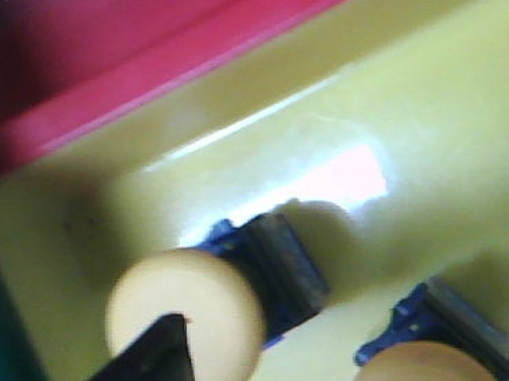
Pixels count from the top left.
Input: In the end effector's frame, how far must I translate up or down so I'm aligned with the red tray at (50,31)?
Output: 0.033 m up.
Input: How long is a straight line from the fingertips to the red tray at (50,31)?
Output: About 0.185 m.
